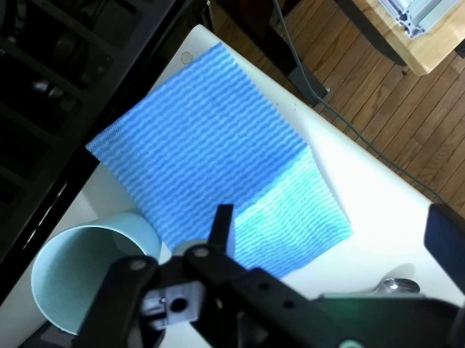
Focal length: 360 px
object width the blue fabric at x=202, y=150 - 6 inches
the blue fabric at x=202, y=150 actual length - 10 inches
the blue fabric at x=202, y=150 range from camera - 13 inches
